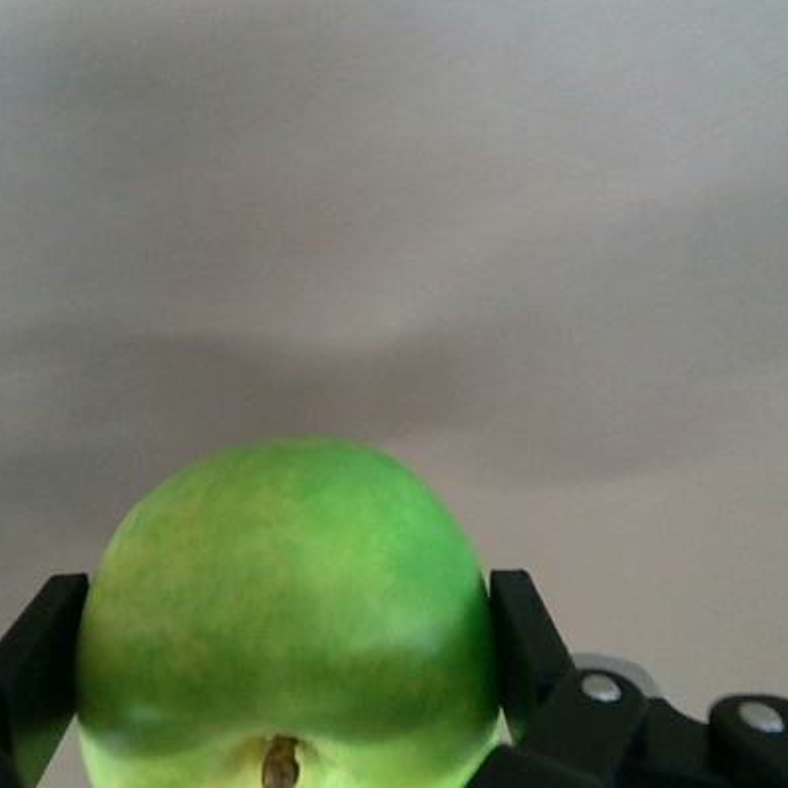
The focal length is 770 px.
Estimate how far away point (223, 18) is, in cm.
20.1
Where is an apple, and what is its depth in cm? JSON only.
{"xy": [285, 629], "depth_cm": 12.0}
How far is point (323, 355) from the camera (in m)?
0.24
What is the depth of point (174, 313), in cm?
23.8
